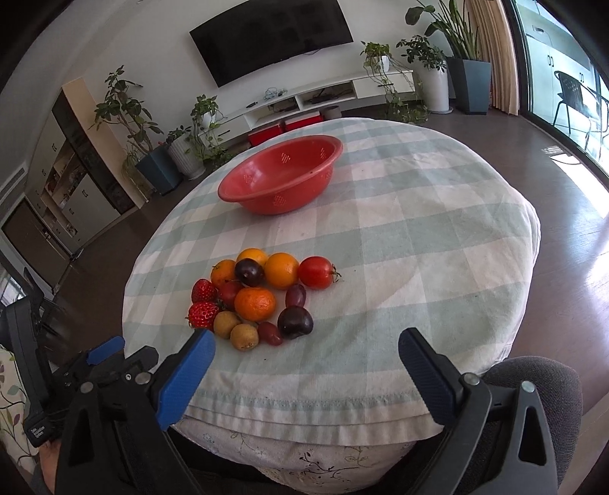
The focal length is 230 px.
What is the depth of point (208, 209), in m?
0.43
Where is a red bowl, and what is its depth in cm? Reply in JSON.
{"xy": [290, 184], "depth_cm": 25.2}
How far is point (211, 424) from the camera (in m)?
0.16
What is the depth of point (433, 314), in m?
0.17
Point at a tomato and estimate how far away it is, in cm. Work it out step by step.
Location: (316, 272)
Endpoints: (306, 258), (327, 286)
Apparent size = sqrt((327 - 306)**2 + (286 - 258)**2) = 35 px
True size ~ 3.3 cm
Distance = focal length * true size / apparent size = 230 * 3.3 / 35 = 21.7 cm
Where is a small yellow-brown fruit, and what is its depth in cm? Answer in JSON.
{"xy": [244, 336], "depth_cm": 19.6}
